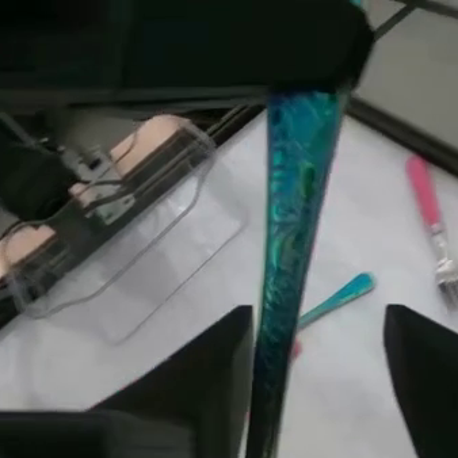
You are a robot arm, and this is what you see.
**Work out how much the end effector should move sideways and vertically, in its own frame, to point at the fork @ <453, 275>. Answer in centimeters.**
right by 14.6cm; down by 10.4cm

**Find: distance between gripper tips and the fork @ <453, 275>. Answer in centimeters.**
31.3cm

